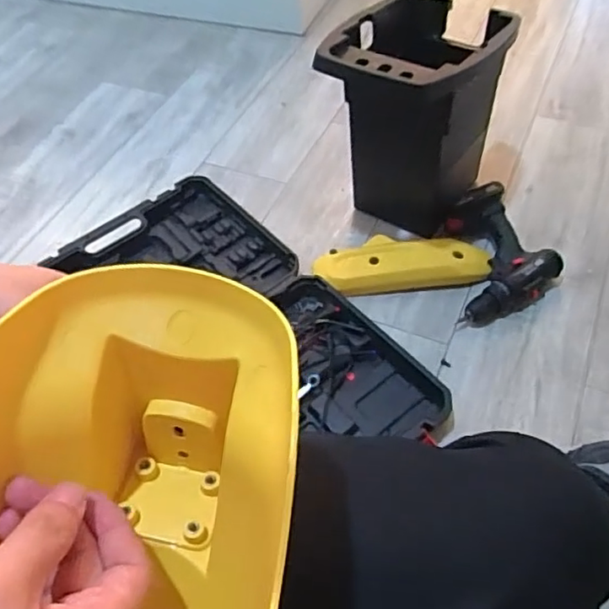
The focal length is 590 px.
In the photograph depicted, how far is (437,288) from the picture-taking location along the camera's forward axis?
0.98m

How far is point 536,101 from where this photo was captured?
1285 mm

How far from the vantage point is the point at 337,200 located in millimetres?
1149

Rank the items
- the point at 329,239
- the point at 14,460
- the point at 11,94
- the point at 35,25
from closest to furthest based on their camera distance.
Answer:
the point at 14,460
the point at 329,239
the point at 11,94
the point at 35,25

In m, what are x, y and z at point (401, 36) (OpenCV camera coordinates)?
(0.163, -0.448, 0.985)

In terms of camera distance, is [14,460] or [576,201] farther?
[576,201]

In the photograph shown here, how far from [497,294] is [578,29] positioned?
0.93 metres

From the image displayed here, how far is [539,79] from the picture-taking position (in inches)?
52.42

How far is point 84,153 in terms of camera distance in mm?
1278

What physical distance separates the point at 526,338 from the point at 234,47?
103.9 cm

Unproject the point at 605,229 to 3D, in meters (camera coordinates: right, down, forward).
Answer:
(0.527, -0.131, 1.033)

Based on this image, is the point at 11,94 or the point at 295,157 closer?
the point at 295,157

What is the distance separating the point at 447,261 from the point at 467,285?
54mm

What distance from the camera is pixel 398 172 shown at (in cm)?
99.1

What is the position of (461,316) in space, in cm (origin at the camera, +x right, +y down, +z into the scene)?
(24.9, 1.9, 93.1)

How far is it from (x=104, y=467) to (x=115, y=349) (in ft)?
0.21

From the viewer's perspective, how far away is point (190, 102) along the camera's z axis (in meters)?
1.39

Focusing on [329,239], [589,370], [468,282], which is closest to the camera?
[589,370]

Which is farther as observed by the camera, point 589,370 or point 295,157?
point 295,157

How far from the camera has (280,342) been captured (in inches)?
9.86

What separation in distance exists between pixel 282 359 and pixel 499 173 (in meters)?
1.00

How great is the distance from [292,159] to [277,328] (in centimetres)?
100.5

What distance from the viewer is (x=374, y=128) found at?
0.90 m
